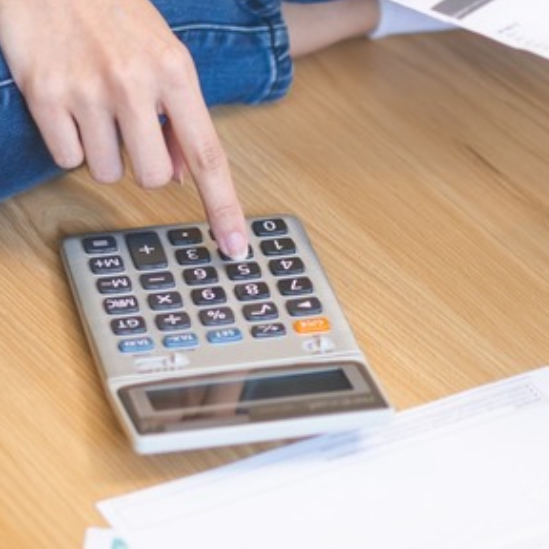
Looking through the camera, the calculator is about 112.8 centimeters away.
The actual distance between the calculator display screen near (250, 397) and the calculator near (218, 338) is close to 4.1 centimeters.
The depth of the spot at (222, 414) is 108.8 centimeters.
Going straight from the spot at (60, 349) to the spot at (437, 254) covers 19.2 centimeters.
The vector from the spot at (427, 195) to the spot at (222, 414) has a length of 21.0 centimeters.
